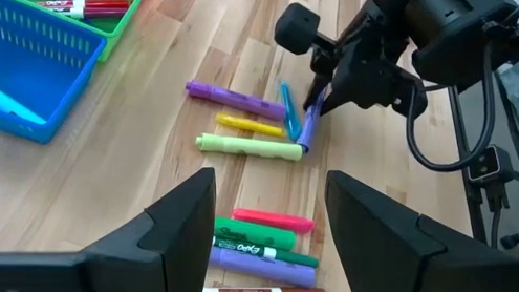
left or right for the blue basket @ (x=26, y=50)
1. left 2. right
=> 1.
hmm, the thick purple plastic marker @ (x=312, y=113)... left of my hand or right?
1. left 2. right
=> 2.
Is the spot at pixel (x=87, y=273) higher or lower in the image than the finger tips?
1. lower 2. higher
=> 1.
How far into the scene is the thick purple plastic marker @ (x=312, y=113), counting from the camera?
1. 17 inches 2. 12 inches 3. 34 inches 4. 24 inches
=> 1.
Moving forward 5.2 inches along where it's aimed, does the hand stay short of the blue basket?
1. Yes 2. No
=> 1.
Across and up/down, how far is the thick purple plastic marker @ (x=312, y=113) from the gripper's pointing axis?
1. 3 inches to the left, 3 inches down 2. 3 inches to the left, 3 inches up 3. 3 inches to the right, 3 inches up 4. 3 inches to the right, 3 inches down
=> 4.
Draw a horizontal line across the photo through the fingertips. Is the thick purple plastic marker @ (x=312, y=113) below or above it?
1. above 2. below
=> 1.
